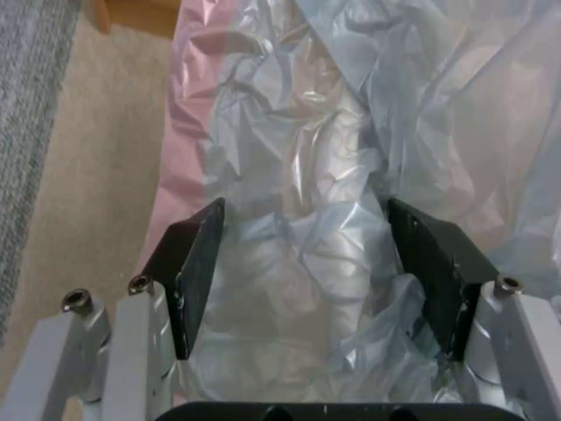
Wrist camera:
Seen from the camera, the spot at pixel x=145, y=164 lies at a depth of 35.8cm.
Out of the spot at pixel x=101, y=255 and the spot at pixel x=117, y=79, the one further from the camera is the spot at pixel x=117, y=79.
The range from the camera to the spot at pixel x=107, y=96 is 36.5cm.
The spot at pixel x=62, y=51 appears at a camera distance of 36.3cm.
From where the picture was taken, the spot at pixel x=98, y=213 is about 32.5cm away.
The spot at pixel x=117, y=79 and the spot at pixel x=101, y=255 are 17.9cm apart.
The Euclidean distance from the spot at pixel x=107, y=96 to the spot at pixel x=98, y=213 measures 12.0cm.
